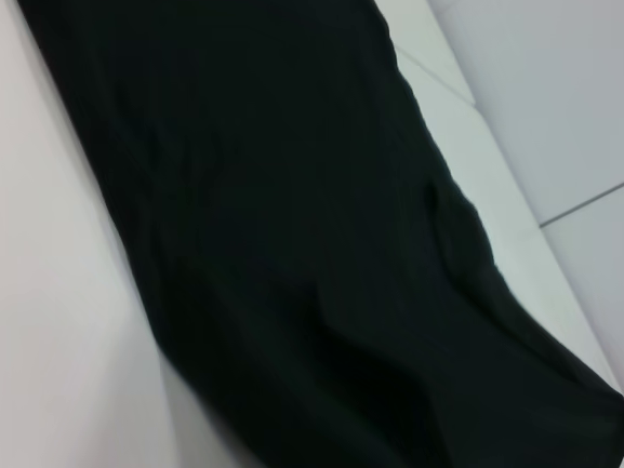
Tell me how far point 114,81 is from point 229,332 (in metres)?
0.12

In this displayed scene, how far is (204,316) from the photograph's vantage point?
0.27 meters

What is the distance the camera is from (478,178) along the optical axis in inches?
30.82

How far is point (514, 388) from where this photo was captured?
0.51 m

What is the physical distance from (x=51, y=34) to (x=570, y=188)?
2.602 ft

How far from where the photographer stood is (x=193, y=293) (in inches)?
10.70

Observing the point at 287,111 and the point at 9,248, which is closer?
the point at 9,248

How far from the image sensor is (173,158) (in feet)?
1.00

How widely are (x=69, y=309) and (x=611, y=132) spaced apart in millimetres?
844

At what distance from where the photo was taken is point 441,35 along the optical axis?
1.02m

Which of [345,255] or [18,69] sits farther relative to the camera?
[345,255]

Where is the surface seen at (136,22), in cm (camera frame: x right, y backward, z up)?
(-8.9, -33.8, 10.8)

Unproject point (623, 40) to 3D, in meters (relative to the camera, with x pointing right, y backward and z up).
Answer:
(0.417, -0.898, 0.260)

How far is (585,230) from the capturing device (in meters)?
0.91

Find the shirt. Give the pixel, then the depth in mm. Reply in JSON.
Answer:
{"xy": [295, 251], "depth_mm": 352}

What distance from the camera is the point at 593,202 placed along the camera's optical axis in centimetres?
90.6

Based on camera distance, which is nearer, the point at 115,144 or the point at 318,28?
the point at 115,144

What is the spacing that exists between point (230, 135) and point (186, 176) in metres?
0.06
